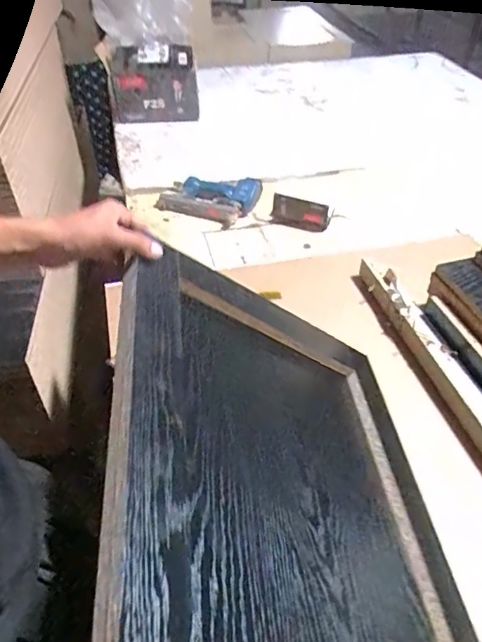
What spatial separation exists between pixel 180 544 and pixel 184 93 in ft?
4.916

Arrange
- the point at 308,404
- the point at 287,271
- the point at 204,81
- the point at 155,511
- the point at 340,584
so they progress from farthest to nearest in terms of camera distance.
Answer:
the point at 204,81 > the point at 287,271 > the point at 308,404 > the point at 340,584 > the point at 155,511

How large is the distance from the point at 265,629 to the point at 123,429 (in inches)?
7.14

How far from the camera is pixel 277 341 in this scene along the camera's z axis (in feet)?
2.223

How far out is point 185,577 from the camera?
347 mm

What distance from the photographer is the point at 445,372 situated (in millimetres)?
807

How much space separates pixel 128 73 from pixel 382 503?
4.654 ft

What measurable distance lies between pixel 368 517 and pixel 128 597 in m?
0.318

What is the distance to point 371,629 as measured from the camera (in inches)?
17.72

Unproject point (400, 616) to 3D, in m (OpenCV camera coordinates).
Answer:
(0.152, 0.281, 0.488)

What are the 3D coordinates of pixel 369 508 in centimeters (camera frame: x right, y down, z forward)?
(14.1, 20.5, 56.2)

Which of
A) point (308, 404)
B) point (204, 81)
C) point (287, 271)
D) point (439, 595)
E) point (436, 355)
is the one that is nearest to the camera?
point (439, 595)

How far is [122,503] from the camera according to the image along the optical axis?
35.6 cm

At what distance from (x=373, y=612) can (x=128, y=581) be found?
26.1 cm

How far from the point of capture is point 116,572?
322 millimetres

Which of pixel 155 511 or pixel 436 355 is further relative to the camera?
pixel 436 355

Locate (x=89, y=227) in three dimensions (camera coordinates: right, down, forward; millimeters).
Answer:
(-160, -98, 541)

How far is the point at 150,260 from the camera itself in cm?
57.1

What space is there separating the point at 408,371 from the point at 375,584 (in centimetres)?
43.2

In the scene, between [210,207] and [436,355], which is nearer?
[436,355]

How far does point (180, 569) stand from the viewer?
348 mm

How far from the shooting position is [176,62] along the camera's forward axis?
4.987ft

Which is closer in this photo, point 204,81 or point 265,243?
point 265,243
